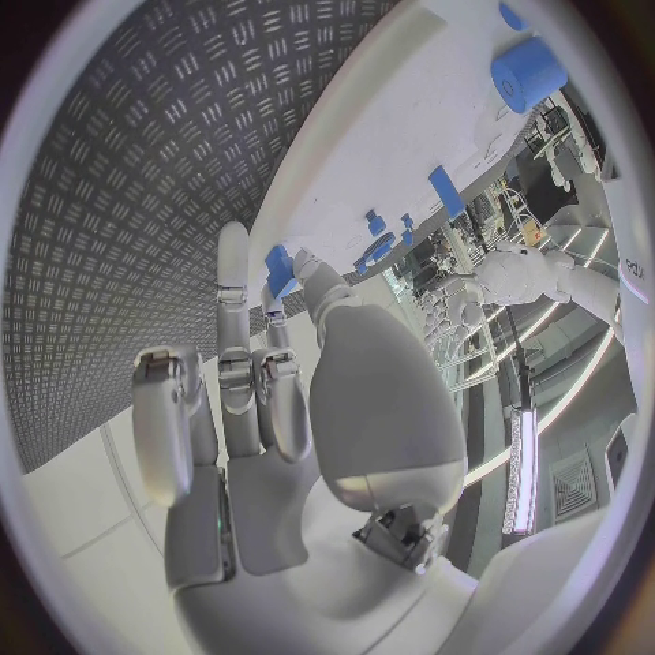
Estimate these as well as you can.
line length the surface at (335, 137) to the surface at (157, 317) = 14.2 cm.
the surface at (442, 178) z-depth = 11.6 cm.
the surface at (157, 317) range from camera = 10.2 cm.
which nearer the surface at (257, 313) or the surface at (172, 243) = The surface at (172, 243).
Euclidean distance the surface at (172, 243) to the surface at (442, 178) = 19.4 cm.
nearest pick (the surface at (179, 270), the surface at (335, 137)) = The surface at (335, 137).
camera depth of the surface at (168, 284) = 8.9 cm.
